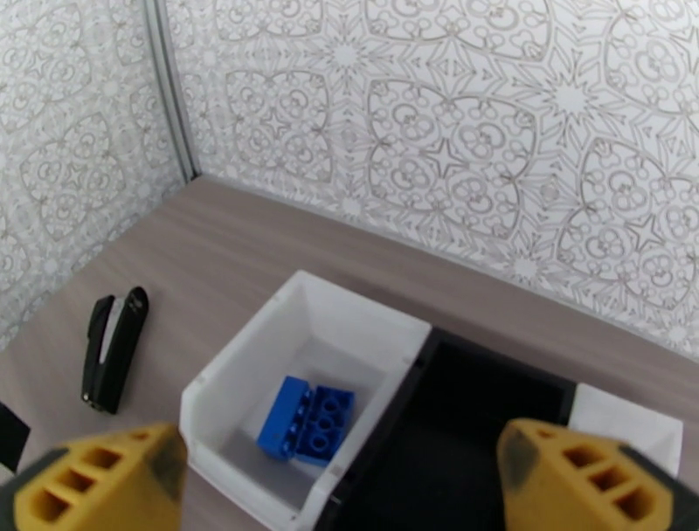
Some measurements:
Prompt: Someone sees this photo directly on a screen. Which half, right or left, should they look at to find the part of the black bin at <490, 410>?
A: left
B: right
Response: B

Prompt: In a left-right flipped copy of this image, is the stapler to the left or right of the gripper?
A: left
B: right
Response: B

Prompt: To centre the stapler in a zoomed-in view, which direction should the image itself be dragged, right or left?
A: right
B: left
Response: A

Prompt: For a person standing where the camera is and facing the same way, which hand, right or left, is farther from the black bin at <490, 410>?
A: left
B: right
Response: A

